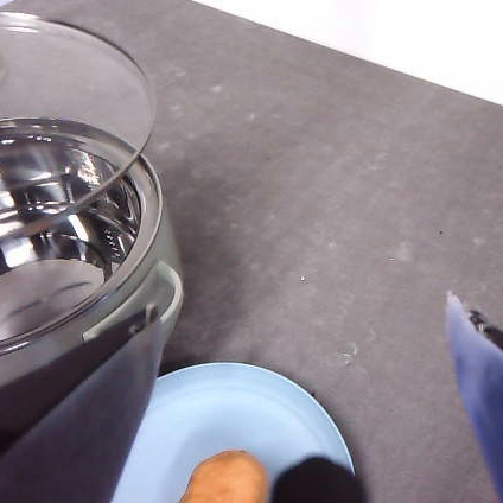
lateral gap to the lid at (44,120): 21.5 cm to the left
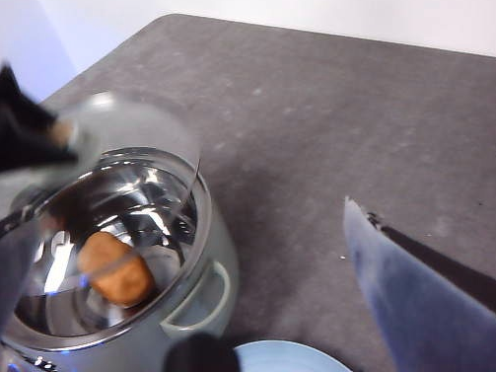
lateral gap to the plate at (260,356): 6.3 cm to the right
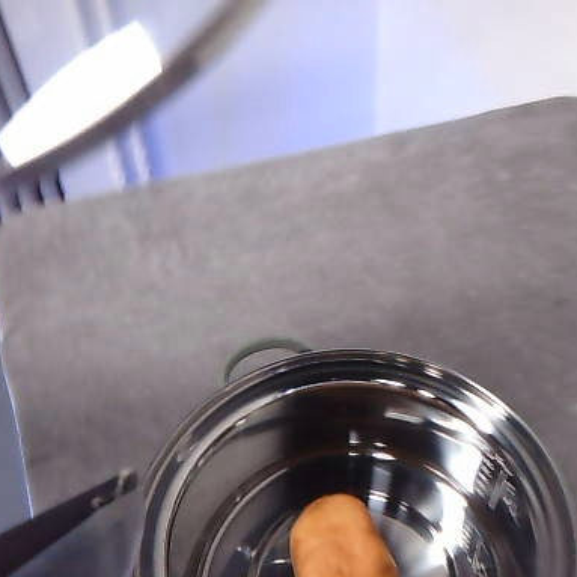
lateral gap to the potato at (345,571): 2.0 cm to the left
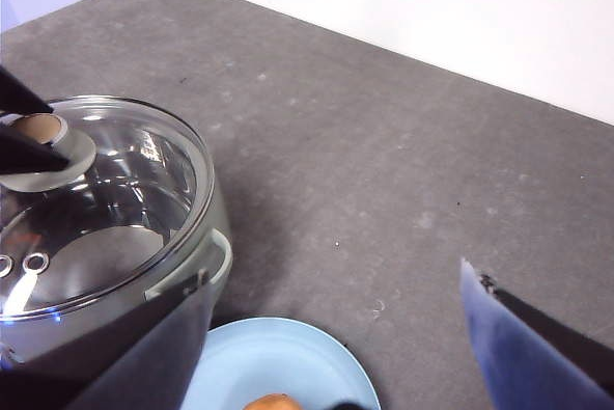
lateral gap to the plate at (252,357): 7.9 cm to the left
